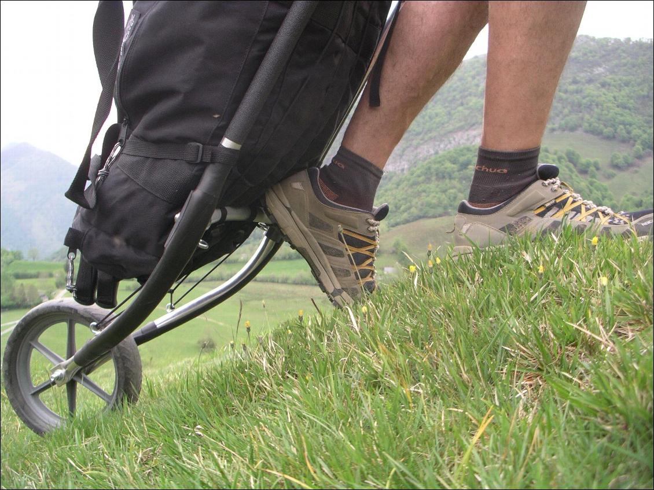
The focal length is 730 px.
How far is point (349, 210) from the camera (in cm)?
128.6
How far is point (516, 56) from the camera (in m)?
1.064
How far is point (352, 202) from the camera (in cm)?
129.6
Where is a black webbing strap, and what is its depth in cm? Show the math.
Location: (173, 151)
Edge pixels: (124, 147), (223, 158)
Apparent size = √((223 - 124)² + (158 - 147)²) = 100 px
Actual size ≈ 15.1 cm
Distance = focal length × actual size / apparent size = 730 × 15.1 / 100 = 110.2 cm
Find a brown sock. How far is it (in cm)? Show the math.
Location: (502, 176)
Edge pixels: (467, 197), (539, 151)
Apparent size = √((539 - 467)² + (197 - 151)²) = 85 px
Actual size ≈ 13.9 cm
Distance = focal length × actual size / apparent size = 730 × 13.9 / 85 = 119.4 cm
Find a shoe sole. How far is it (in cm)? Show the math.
Location: (305, 246)
Edge pixels: (269, 190), (344, 306)
Apparent size = √((344 - 269)² + (306 - 190)²) = 138 px
Actual size ≈ 24.6 cm
Distance = focal length × actual size / apparent size = 730 × 24.6 / 138 = 130.1 cm
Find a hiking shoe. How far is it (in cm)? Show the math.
Location: (328, 236)
Edge pixels: (283, 181), (371, 291)
Apparent size = √((371 - 283)² + (291 - 181)²) = 141 px
Actual size ≈ 25.0 cm
Distance = focal length × actual size / apparent size = 730 × 25.0 / 141 = 129.4 cm
